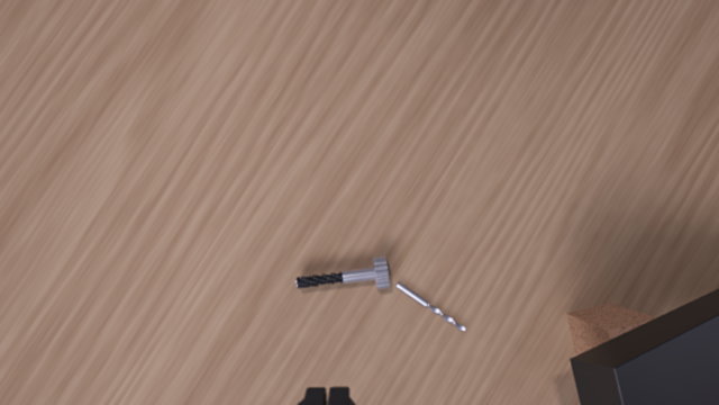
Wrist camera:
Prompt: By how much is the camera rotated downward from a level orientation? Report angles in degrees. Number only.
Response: 87

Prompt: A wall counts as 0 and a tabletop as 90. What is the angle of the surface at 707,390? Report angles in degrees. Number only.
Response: 67

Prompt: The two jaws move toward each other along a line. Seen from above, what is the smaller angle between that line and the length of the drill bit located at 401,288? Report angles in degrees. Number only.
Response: 36

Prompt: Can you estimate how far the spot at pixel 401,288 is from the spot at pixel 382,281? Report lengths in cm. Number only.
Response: 2.5

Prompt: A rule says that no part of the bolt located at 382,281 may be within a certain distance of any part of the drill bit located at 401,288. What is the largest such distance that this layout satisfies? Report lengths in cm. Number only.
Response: 0.7

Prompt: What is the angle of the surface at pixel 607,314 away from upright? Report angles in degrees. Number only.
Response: 0

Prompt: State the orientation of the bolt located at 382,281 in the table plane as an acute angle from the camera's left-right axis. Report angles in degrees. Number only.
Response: 7

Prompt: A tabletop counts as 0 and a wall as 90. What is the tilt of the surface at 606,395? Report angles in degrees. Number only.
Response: 67

